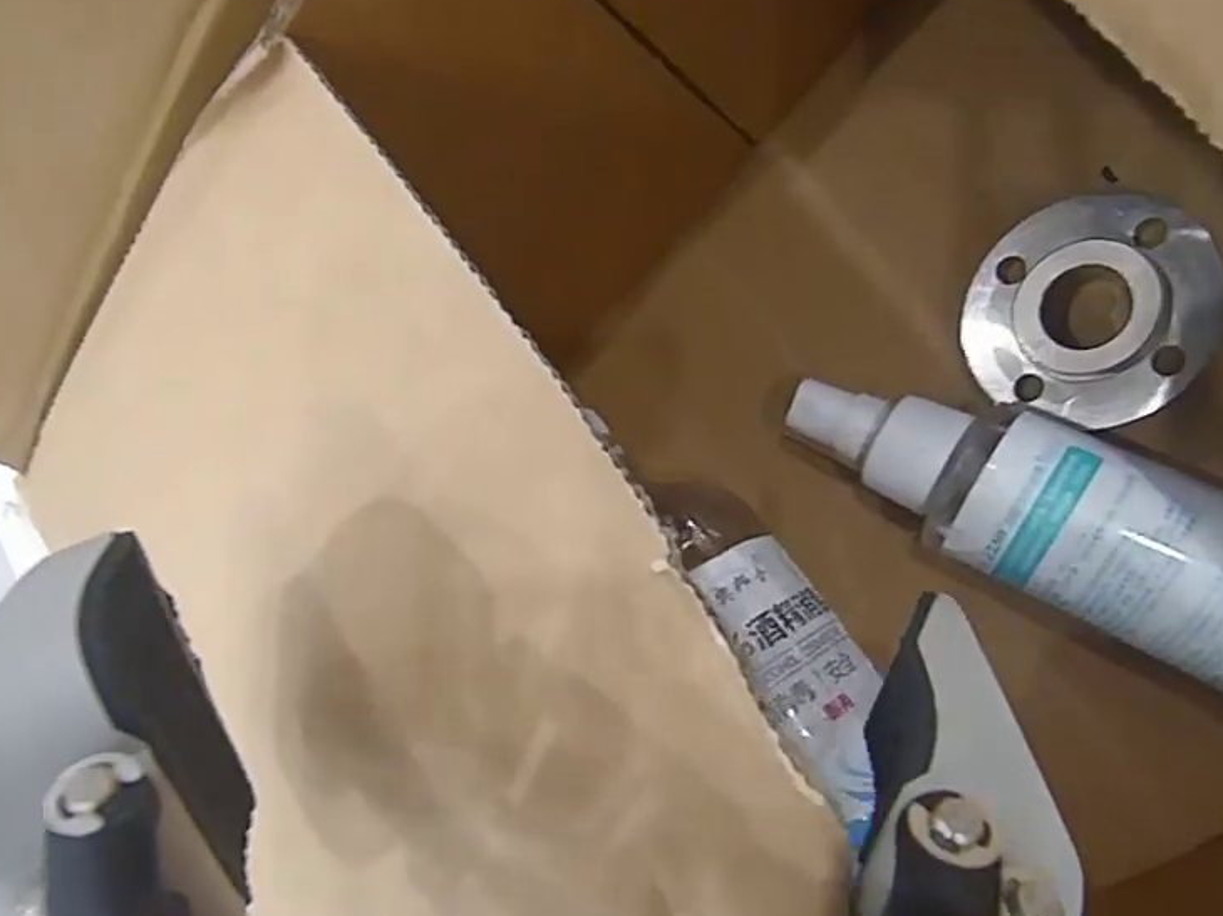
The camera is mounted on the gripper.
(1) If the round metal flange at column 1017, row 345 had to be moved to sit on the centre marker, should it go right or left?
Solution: left
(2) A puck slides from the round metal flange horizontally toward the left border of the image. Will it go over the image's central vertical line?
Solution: yes
